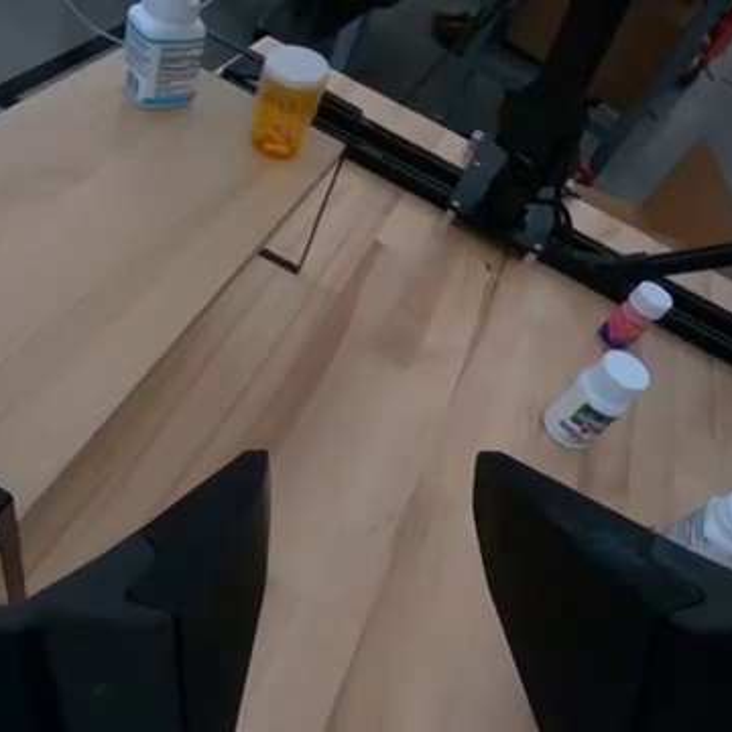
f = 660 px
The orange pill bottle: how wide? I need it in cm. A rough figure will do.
4
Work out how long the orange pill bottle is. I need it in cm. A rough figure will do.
8
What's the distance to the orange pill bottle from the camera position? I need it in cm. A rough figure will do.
45
